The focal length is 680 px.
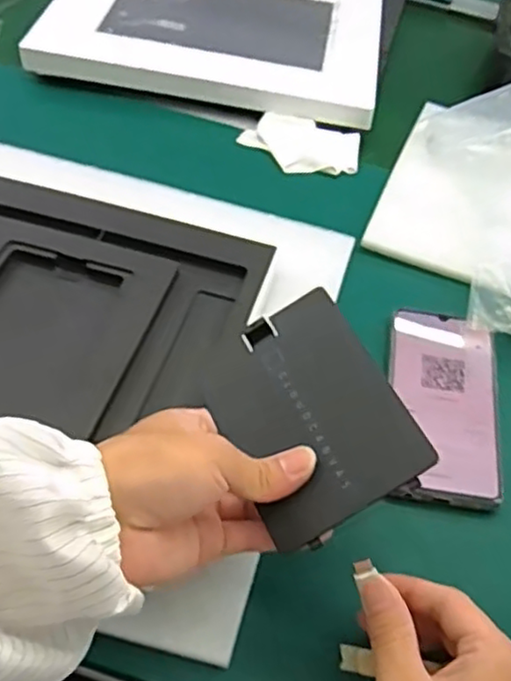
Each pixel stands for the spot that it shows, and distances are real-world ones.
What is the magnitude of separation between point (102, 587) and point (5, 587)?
3.3 centimetres

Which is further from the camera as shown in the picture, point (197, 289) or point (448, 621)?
point (197, 289)

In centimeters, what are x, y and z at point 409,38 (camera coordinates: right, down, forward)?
(18.2, -34.8, 83.2)

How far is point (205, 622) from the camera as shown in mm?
317

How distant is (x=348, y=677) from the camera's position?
12.04 inches

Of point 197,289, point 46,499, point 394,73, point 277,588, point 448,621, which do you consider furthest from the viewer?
point 394,73

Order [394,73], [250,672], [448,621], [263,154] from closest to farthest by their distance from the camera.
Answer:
[448,621], [250,672], [263,154], [394,73]

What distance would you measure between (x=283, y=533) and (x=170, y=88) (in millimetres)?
460

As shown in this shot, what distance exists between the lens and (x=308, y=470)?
303mm

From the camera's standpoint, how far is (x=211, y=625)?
31.6 cm

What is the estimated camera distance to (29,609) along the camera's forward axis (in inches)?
9.29

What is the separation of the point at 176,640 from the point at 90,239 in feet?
0.882

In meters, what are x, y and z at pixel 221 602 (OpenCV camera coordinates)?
(-0.017, 0.129, 0.321)

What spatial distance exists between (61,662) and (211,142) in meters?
0.464

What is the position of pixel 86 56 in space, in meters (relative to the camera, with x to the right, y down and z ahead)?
(-0.144, -0.240, 0.635)

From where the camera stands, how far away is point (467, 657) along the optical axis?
25.7 cm

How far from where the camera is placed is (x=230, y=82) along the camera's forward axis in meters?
0.629

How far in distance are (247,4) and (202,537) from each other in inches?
24.19

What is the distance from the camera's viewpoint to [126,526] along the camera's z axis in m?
0.254

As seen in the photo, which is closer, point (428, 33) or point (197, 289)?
point (197, 289)

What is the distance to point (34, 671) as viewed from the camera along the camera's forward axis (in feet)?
0.767

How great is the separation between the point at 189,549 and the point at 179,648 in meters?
0.063
